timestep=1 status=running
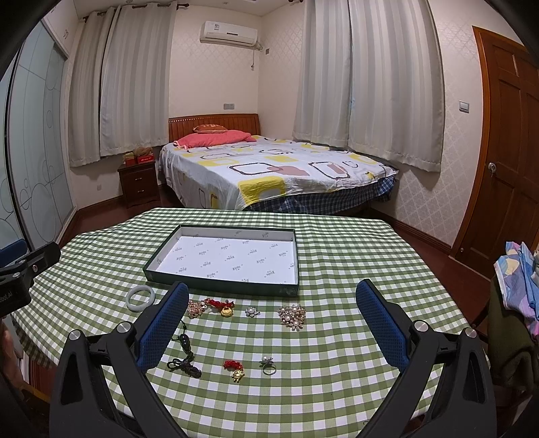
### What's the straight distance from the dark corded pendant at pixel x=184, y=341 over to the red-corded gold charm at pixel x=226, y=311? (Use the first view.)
9.5 centimetres.

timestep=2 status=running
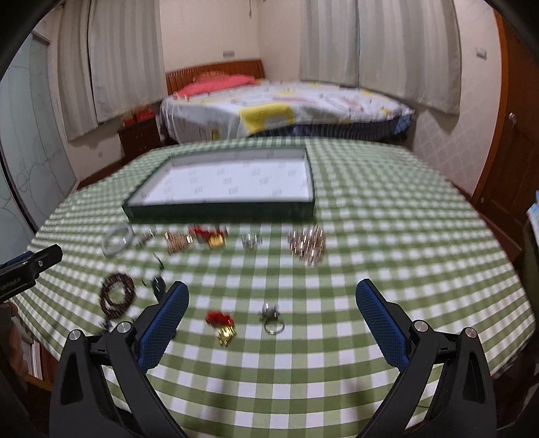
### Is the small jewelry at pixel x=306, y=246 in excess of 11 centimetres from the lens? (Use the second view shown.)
Yes.

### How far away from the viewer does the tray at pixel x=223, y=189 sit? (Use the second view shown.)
36.6 centimetres.

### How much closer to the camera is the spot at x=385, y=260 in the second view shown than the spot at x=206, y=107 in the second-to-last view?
219.7 centimetres.

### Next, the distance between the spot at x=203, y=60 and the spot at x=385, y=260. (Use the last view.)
294.8 centimetres.

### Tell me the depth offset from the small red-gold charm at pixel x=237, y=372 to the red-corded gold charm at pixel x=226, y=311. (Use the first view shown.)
10.1 centimetres.

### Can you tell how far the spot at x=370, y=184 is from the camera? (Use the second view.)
36.0 centimetres.

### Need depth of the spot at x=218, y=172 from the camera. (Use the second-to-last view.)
93.2 centimetres.

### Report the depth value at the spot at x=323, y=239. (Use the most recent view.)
25.3 centimetres.

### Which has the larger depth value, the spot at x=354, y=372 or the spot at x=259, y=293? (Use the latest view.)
The spot at x=259, y=293.

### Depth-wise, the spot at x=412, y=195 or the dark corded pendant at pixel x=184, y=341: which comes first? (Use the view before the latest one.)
The dark corded pendant at pixel x=184, y=341.

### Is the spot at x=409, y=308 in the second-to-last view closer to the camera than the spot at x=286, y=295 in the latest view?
No.

